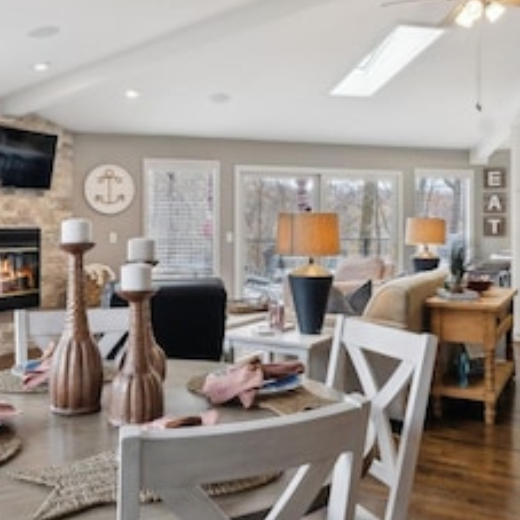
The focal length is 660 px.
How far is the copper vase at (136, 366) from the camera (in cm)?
149.6
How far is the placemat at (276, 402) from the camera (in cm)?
170.9
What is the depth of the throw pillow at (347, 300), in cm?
487.9
